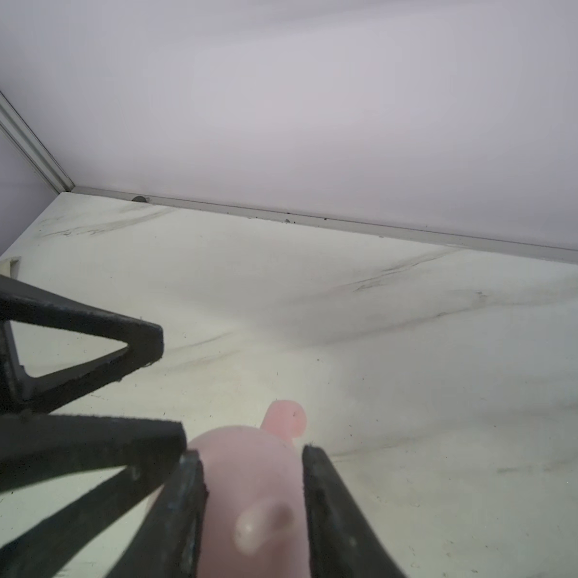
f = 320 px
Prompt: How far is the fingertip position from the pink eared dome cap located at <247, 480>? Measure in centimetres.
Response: 0.7 cm

